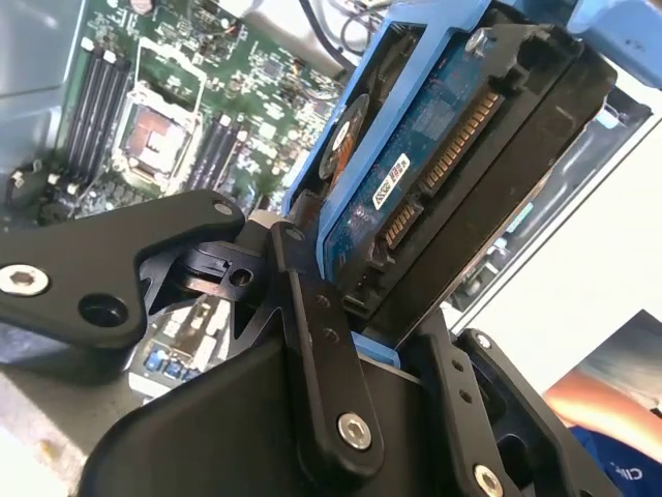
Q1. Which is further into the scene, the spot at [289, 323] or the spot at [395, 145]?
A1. the spot at [395, 145]

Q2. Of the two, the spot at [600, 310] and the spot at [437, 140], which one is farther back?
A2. the spot at [600, 310]

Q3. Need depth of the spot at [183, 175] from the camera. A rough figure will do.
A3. 442 millimetres

